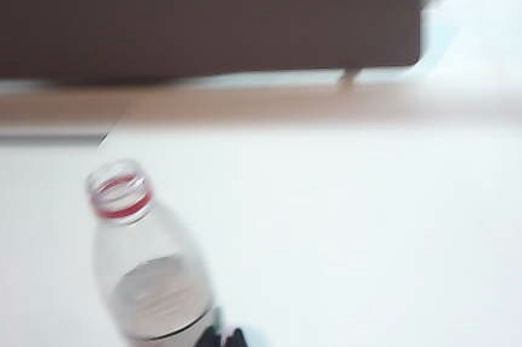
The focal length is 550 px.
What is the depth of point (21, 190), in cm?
66.9
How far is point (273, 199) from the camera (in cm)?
59.5
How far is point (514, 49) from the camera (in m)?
0.79
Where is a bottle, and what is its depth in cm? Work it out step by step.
Location: (154, 286)
Opposite edges: (102, 295), (196, 249)
Apparent size = sqrt((196 - 102)^2 + (295 - 249)^2) = 105 px
Physical size: about 5.9 cm
Depth = focal length * physical size / apparent size = 550 * 5.9 / 105 = 30.9 cm
